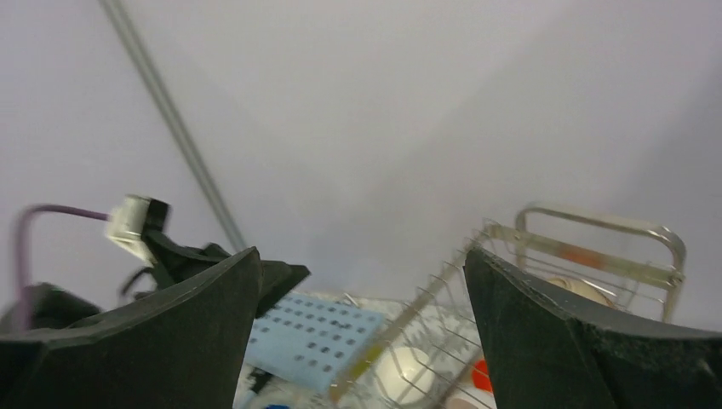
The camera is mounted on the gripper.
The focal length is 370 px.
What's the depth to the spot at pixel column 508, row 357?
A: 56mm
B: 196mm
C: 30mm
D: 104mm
D: 104mm
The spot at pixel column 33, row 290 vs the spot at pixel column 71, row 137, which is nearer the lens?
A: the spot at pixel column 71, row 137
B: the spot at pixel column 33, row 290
B: the spot at pixel column 33, row 290
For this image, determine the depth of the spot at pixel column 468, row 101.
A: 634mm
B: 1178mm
A: 634mm
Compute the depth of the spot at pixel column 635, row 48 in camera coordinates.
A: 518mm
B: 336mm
A: 518mm
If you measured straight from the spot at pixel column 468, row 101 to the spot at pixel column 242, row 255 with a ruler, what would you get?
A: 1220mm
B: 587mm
B: 587mm
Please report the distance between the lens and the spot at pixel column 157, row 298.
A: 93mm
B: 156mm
A: 93mm
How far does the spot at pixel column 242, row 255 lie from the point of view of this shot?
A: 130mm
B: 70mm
A: 130mm
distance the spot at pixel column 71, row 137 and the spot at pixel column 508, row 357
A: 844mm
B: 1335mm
A: 844mm
